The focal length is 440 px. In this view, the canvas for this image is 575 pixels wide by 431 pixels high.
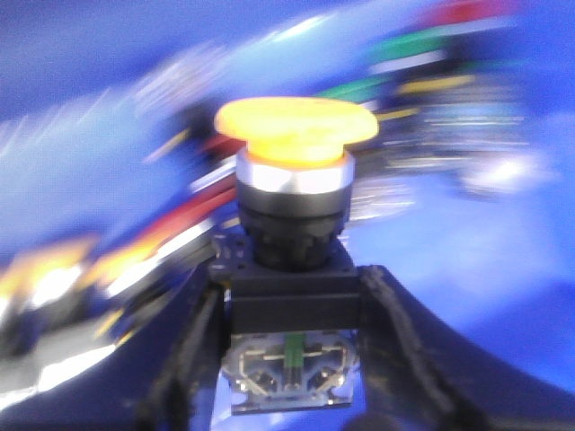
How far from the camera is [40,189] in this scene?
23.9cm

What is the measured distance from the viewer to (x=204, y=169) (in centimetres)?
24.0

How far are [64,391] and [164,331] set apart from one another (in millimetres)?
22

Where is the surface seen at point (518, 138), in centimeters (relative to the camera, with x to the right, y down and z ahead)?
(13.1, -3.3, 25.4)

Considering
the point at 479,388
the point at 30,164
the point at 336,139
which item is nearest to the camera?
the point at 479,388

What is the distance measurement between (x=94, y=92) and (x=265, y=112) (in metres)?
0.177

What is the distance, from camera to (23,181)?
0.237 meters

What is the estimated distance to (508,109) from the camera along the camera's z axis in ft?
0.822

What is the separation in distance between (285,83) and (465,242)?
5.91 inches

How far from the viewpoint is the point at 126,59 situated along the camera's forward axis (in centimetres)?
24.0

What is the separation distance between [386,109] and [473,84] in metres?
0.049

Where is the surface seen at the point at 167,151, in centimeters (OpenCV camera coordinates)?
(-6.6, -2.5, 24.3)

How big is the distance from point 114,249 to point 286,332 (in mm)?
161

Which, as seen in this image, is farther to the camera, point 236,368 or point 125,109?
point 125,109

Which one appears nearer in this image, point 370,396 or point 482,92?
point 370,396

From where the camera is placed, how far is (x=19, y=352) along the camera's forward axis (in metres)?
0.217

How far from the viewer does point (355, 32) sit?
0.250 metres

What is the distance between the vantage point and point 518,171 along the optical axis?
0.257 metres

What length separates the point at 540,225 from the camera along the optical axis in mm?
280

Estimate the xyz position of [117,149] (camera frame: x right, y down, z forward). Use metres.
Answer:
(-0.094, -0.026, 0.244)

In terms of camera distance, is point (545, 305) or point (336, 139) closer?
point (336, 139)

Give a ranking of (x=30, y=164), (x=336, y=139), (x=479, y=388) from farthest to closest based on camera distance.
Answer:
1. (x=30, y=164)
2. (x=336, y=139)
3. (x=479, y=388)

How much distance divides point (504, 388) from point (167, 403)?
0.049 meters
